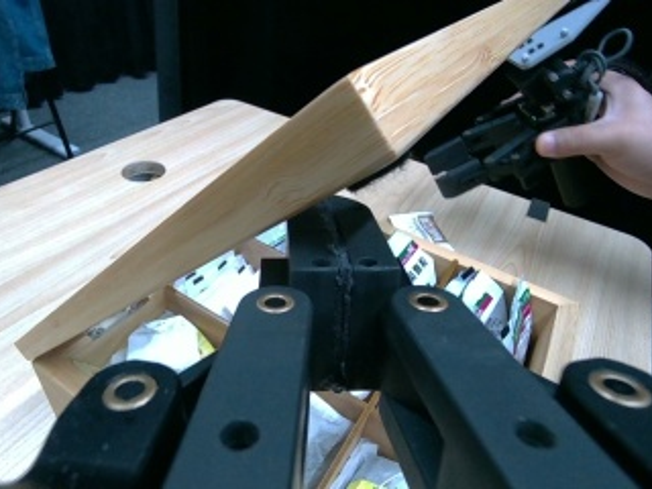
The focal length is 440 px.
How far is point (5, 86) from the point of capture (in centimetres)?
129.4

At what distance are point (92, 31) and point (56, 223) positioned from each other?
101.80 inches

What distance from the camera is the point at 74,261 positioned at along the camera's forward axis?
368 millimetres

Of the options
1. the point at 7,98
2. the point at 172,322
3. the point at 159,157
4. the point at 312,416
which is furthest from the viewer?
the point at 7,98

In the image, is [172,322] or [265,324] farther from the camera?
[172,322]

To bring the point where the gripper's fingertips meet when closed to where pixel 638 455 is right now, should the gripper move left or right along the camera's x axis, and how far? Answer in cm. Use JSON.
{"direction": "right", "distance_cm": 3.3}

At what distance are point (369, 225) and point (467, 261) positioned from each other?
8.94 inches

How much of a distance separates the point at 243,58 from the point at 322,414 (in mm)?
1245

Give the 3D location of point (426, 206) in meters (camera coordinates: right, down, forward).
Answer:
(0.113, -0.042, 0.510)

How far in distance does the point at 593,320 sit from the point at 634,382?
380 millimetres

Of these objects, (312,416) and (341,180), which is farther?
(312,416)

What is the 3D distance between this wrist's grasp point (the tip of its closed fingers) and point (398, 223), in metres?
0.37

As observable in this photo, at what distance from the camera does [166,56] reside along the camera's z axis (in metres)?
1.42

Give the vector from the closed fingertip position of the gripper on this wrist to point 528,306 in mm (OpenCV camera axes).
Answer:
(126, 37, 178)

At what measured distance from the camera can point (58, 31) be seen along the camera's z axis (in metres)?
2.25

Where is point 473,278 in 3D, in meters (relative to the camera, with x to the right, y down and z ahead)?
(0.097, 0.022, 0.302)

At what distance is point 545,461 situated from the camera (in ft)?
0.16

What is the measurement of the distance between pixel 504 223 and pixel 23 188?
0.52 meters

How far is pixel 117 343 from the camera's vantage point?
0.23 metres

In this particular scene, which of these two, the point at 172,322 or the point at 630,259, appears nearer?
the point at 172,322

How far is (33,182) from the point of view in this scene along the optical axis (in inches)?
17.84

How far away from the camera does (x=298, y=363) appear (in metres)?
0.06

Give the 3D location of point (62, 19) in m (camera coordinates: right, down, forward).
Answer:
(-1.407, -1.201, 2.242)

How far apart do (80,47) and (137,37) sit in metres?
0.41

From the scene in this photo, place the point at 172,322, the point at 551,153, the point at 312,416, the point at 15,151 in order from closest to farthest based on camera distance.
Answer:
the point at 312,416, the point at 172,322, the point at 551,153, the point at 15,151

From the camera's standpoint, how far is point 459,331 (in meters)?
0.07

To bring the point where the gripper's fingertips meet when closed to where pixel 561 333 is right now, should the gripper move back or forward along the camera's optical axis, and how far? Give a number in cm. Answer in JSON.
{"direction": "forward", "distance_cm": 16.0}
